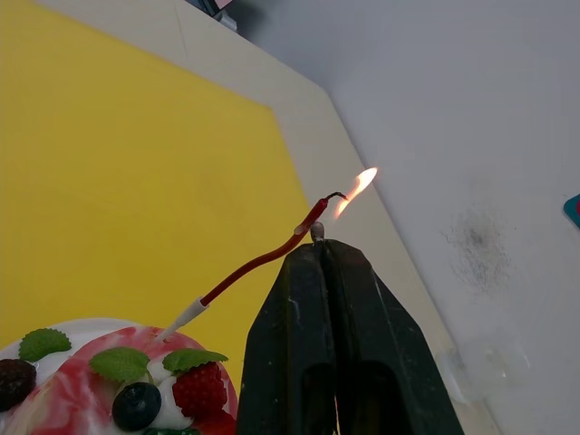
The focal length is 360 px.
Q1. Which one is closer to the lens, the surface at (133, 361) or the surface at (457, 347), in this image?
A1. The surface at (133, 361).

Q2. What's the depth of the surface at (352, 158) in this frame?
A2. 0.683 metres.

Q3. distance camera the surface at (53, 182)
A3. 0.220 metres.

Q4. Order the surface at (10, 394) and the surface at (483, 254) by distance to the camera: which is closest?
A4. The surface at (10, 394).

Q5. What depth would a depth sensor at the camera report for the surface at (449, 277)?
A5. 0.582 metres.

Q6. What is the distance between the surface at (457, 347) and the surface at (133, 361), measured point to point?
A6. 0.483 metres.

